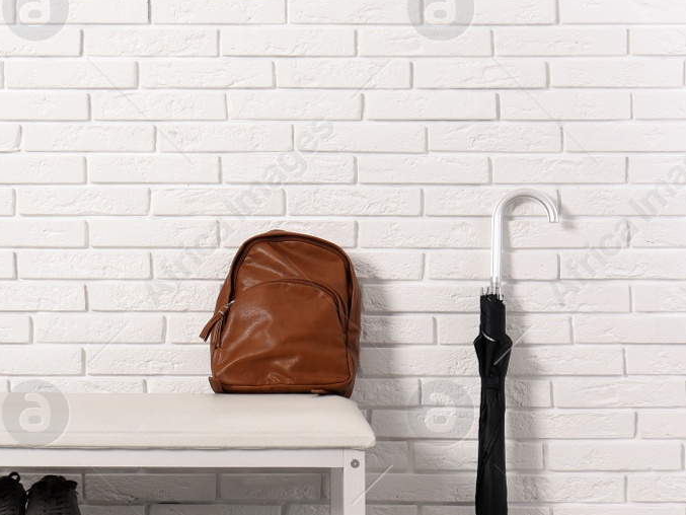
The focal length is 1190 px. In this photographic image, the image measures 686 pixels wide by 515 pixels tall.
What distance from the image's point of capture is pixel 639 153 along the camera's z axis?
2.64 m

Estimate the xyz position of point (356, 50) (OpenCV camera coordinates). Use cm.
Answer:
(3, -45, 257)

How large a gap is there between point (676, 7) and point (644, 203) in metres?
0.43

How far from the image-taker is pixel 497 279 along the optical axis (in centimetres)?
257

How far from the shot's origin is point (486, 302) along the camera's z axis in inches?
99.5

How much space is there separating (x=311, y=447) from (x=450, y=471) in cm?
56

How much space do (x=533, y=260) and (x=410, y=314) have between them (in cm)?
29

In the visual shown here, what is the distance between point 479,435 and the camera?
2528 millimetres

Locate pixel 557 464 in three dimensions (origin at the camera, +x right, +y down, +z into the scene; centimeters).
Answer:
(46, 45, 266)

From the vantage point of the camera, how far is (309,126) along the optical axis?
2.57m

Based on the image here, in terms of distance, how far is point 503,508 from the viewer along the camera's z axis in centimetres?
249

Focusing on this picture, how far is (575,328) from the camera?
2646 millimetres

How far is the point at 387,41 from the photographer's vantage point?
101 inches

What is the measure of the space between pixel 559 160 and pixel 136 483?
1.16 m

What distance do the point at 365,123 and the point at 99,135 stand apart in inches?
22.7

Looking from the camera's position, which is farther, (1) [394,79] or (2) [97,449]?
(1) [394,79]

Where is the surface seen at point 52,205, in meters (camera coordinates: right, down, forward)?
(-0.63, -0.11, 2.53)

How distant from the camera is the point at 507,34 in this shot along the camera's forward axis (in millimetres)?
2598

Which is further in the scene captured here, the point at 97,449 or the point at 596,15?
the point at 596,15

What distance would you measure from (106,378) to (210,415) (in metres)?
0.42
